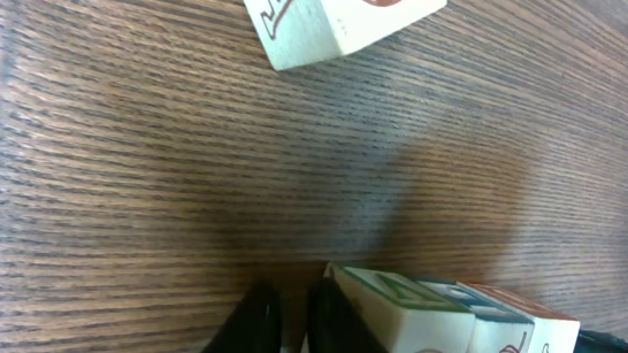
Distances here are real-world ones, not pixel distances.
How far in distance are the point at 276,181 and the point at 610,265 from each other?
0.686ft

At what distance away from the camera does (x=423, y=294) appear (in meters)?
0.10

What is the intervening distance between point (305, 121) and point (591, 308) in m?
0.20

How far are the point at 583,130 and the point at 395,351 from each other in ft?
0.49

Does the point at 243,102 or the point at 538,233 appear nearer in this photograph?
the point at 243,102

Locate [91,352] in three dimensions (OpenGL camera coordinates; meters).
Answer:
(-0.049, -0.038, -0.080)

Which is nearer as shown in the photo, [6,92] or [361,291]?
[6,92]

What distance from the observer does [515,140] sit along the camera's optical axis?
147mm

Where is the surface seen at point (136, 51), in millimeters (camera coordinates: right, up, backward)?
(-37, 26, -75)

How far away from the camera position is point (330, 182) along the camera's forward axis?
0.345ft

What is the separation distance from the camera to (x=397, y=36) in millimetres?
109

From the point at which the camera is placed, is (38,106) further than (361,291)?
No

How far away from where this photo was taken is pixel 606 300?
0.21 meters

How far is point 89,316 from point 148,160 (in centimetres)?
3.6

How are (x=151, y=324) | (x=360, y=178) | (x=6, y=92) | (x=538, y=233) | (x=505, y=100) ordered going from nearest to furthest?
(x=6, y=92), (x=151, y=324), (x=360, y=178), (x=505, y=100), (x=538, y=233)

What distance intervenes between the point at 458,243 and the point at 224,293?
87mm

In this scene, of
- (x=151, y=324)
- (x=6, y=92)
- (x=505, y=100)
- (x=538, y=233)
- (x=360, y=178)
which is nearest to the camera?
(x=6, y=92)

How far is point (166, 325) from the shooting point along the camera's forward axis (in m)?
0.09

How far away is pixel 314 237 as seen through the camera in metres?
0.10

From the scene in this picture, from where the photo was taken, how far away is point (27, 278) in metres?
0.07

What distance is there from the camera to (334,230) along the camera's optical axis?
0.11m

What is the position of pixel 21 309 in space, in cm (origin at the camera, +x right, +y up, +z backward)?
(-5.8, -2.7, -7.2)

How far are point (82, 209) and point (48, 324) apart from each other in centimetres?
2.5
